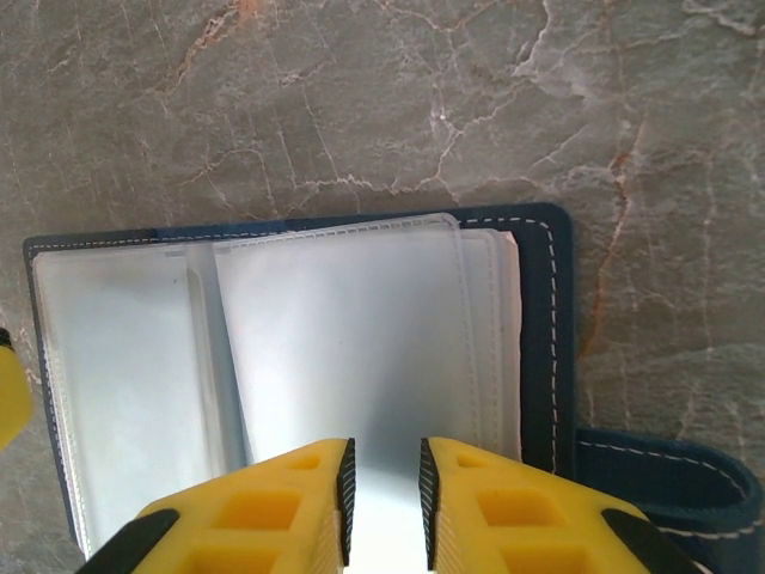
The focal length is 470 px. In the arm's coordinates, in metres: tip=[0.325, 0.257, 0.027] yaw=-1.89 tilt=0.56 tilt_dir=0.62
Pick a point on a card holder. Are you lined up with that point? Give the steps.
Card holder: pixel (544, 335)
Going straight down, the gripper lands at: (398, 449)
Error right in the picture ≈ 0.028 m
Error up in the picture ≈ 0.026 m
Picture right, in the arm's axes = (cos(yaw), sin(yaw)) = (cos(-1.89), sin(-1.89)) = (-0.314, -0.949)
Picture up, in the arm's axes = (-sin(yaw), cos(yaw)) = (0.949, -0.314)
Move = error right * picture right + error up * picture up = 0.028 * (-0.314, -0.949) + 0.026 * (0.949, -0.314) = (0.016, -0.035) m
New position = tip + move = (0.325, 0.257) + (0.016, -0.035) = (0.341, 0.222) m
Distance to move = sqrt(0.016^2 + (-0.035)^2) = 0.038 m
Lined up (within 0.02 m)? 0.038 >= 0.02, so no
